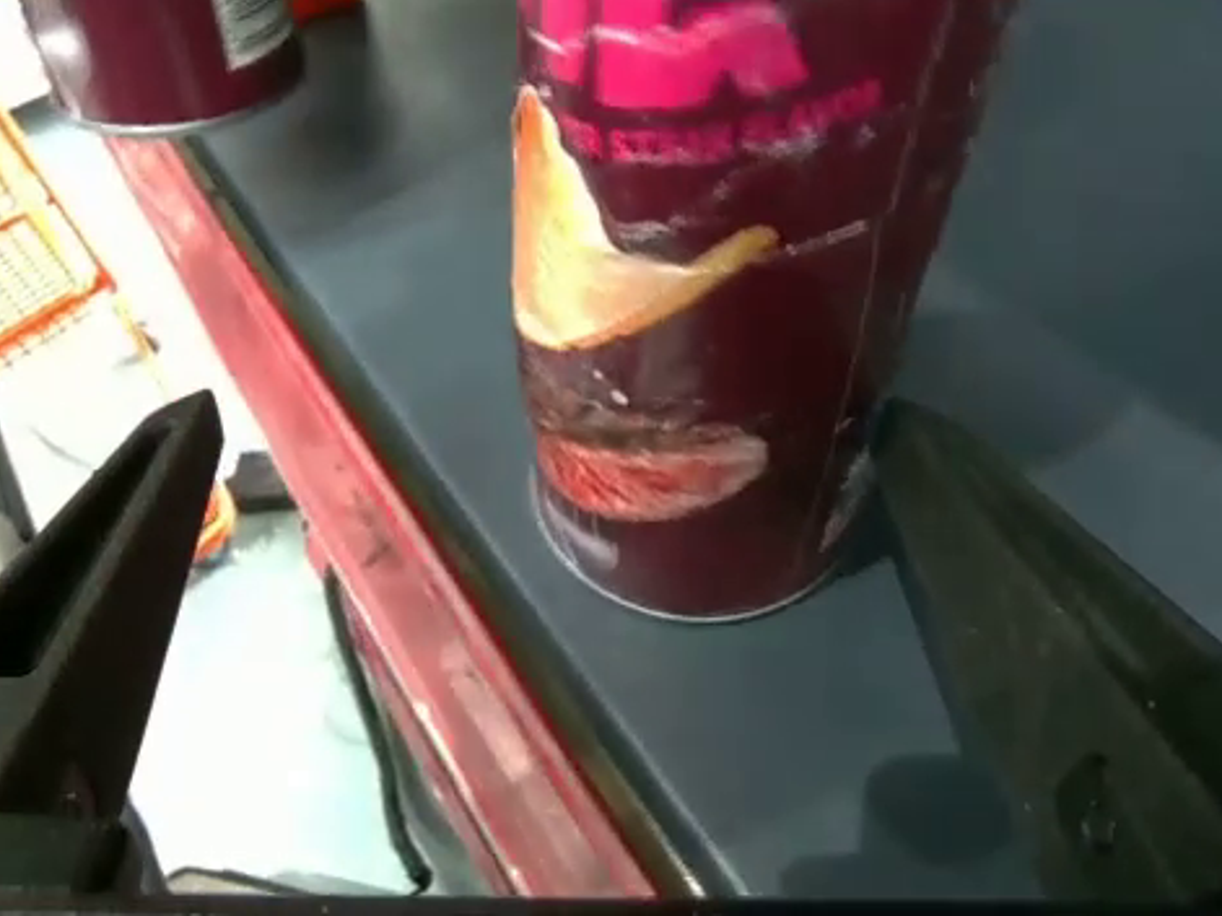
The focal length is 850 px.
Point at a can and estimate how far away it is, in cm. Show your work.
Location: (169, 55)
Opposite edges: (42, 58), (302, 58)
Size in pixels = 302 - 42 = 260 px
Physical size ≈ 6.0 cm
Distance from the camera = focal length · physical size / size in pixels = 850 · 6.0 / 260 = 19.6 cm
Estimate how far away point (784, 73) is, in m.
0.09
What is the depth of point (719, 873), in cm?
14.1
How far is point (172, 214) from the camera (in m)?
0.28
